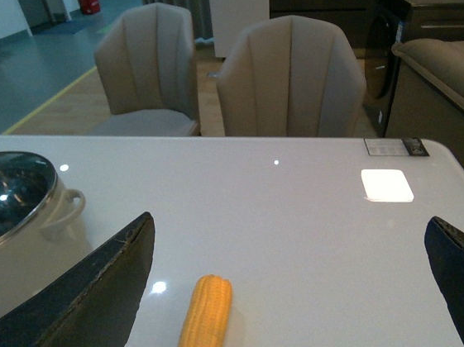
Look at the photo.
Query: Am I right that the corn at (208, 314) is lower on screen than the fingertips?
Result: Yes.
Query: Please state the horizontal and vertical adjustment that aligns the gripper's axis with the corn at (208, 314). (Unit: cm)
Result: You'd move 7.2 centimetres left and 28.4 centimetres down.
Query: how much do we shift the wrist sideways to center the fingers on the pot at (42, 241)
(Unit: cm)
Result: 27.8 centimetres left.
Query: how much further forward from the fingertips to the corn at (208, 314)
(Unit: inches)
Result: Around 6.3 inches to go.
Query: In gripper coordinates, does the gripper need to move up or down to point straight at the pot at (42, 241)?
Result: Move the gripper down.
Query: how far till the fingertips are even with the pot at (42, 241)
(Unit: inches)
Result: That'd be 8.4 inches.
